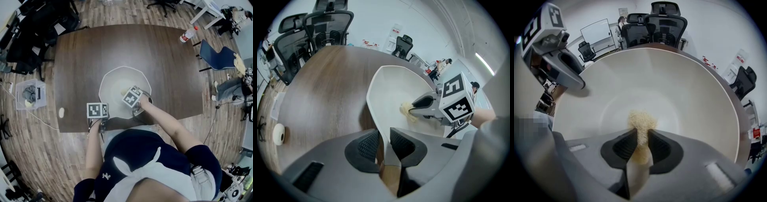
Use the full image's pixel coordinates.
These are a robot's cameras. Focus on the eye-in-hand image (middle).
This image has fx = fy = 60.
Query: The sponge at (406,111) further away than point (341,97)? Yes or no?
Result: yes
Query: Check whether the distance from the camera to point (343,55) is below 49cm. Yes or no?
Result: yes
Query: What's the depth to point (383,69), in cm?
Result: Maybe 15.5cm.
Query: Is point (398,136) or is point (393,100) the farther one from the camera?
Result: Point (393,100) is the more distant one.
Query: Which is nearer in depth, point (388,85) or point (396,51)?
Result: I'd say point (388,85).
